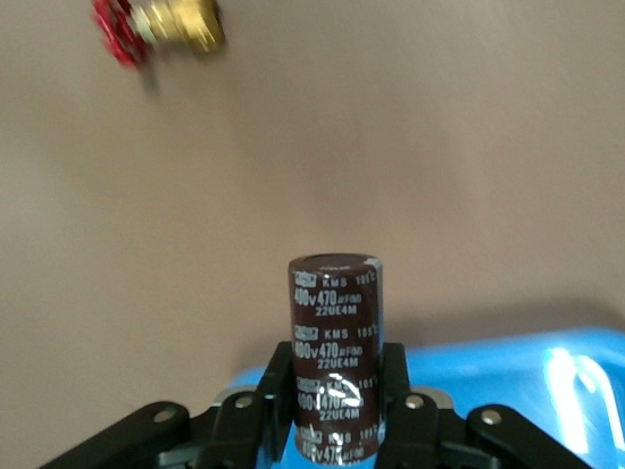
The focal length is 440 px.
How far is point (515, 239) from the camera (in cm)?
26.5
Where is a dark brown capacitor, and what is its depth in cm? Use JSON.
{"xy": [334, 286], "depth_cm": 12.7}
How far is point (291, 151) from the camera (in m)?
0.298
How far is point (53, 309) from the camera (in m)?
0.348
